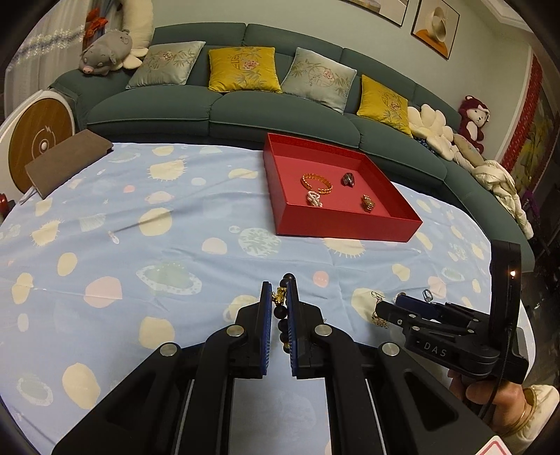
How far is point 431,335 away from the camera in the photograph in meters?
0.12

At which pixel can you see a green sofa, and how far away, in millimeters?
(217, 112), 796 millimeters

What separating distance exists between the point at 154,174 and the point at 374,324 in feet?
1.27

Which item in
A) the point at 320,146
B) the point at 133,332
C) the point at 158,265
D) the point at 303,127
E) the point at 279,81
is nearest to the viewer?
the point at 133,332

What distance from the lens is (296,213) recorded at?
0.25 metres

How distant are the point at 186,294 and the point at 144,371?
148mm

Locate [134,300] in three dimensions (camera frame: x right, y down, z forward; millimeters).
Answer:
(-141, 63, 167)

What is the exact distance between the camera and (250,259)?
240mm

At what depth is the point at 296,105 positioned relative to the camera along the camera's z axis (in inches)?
36.71

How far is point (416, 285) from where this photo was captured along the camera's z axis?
0.879ft

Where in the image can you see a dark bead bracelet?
(281, 317)

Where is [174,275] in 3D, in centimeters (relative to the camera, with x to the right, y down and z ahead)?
(-10.9, 4.2, 20.1)

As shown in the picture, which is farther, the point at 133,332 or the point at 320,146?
the point at 320,146

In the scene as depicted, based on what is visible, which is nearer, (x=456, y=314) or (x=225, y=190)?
(x=456, y=314)

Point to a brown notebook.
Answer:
(66, 161)

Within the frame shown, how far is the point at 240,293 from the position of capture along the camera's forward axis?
0.21 metres

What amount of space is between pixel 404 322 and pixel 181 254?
0.783ft

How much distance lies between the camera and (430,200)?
0.51 meters

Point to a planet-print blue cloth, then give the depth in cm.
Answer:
[140, 245], 21.4 cm

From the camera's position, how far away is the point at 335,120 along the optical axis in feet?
3.05

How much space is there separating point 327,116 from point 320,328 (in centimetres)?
108.7
